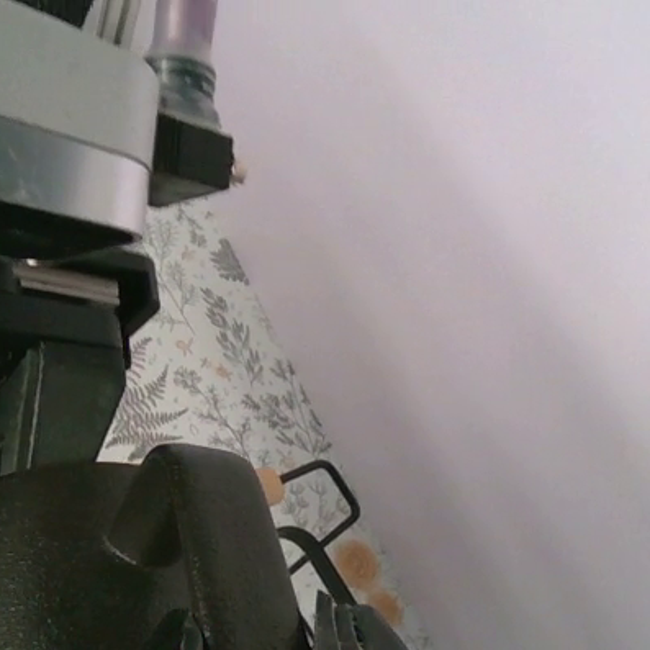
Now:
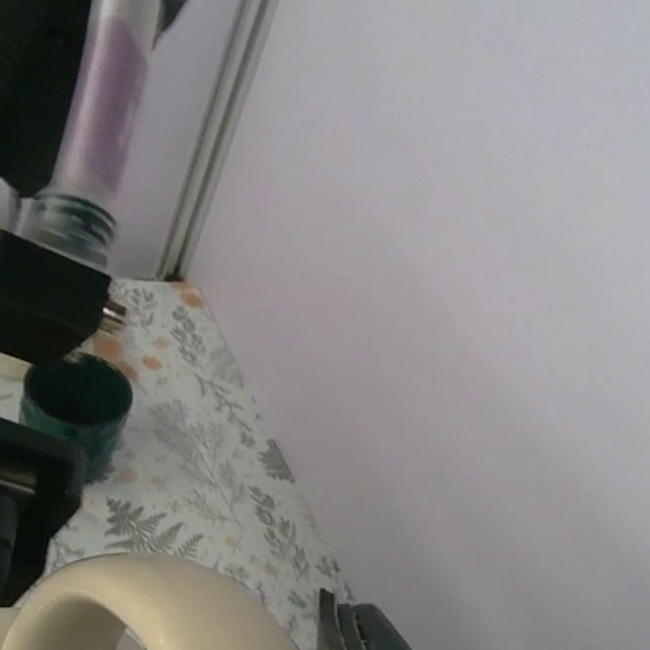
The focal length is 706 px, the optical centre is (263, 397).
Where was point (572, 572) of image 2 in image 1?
[532, 365]
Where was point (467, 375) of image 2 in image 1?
[436, 156]
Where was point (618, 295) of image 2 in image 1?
[613, 50]
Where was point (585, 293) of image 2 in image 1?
[576, 50]
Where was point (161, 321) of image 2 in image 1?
hidden
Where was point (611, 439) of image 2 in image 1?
[588, 221]
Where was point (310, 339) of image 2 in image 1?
[264, 123]
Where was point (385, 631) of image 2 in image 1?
on the gripper
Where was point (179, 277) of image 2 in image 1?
hidden
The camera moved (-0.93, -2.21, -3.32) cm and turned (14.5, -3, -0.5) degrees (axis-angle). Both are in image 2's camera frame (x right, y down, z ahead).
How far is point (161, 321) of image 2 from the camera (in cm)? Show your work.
Same point in image 1: hidden, so can't triangulate
Estimated depth ≈ 82.4 cm
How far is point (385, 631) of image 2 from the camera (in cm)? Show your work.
Same point in image 1: it moves with the camera, so can't triangulate
Estimated depth ≈ 8.3 cm
